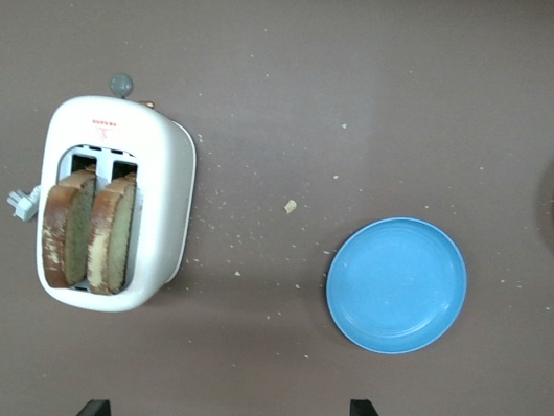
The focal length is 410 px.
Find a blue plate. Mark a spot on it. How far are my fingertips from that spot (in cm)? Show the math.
Where the fingertips would meet: pixel (232, 408), depth ~ 16.4 cm
Blue plate: pixel (396, 284), depth ~ 58.8 cm
Ahead = object depth - fingertip depth = 58.8 - 16.4 = 42.4 cm
Right of the fingertips ~ 21.3 cm
Down from the fingertips ~ -1.9 cm
Distance = sqrt(ahead**2 + right**2 + down**2) = sqrt(42.4**2 + 21.3**2 + (-1.9)**2) = 47.5 cm
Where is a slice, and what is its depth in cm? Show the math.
Pixel: (67, 216)
Edge pixels: (60, 286), (72, 174)
Apparent span = sqrt((72 - 60)**2 + (286 - 174)**2) = 113 px
Physical span ~ 10.5 cm
Depth = focal length * physical span / apparent span = 410 * 10.5 / 113 = 38.1 cm
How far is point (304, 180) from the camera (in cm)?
56.6
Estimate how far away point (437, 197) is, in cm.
57.1
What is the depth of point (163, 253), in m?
0.445
